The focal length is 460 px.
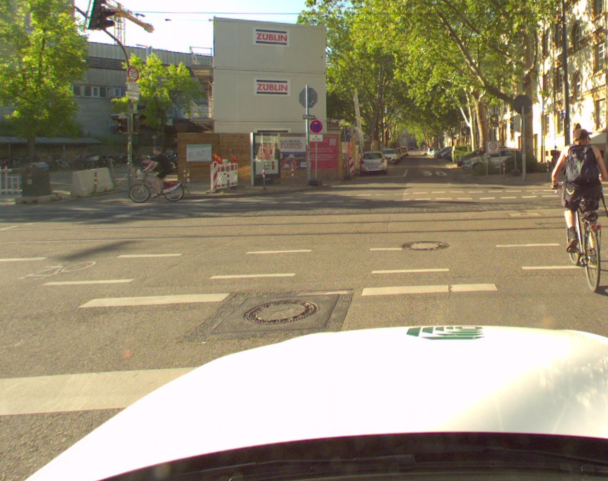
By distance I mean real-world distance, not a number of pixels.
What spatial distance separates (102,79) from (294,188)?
5653cm

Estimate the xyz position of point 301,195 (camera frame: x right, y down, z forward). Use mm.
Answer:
(-22, -1602, 17718)

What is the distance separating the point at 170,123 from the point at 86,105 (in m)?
13.7

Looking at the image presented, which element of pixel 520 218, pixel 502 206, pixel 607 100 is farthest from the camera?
pixel 607 100

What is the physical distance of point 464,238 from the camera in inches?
301

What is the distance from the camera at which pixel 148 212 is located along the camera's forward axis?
48.5ft

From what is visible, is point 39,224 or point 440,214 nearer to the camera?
point 440,214

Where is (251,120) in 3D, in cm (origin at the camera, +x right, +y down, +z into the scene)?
(-280, -658, 2703)

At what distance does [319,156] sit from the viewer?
25638 mm

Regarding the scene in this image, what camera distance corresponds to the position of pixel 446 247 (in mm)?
7061

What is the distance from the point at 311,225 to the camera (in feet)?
33.9

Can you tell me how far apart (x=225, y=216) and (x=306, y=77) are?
16371mm

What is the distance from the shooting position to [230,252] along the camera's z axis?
7.85m

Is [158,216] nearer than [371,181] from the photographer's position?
Yes

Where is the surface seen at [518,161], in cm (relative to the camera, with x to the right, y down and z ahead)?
(1108, -383, 2238)

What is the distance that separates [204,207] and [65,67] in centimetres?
3273

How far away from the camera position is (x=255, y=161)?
21749 mm

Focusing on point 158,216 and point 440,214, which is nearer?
point 440,214

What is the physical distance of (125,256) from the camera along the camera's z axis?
8371 millimetres

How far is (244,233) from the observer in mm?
9819

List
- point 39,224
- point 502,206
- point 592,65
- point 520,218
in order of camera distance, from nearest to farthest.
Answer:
point 520,218
point 502,206
point 39,224
point 592,65

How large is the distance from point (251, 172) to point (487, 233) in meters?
15.2

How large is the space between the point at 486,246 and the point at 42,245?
771cm
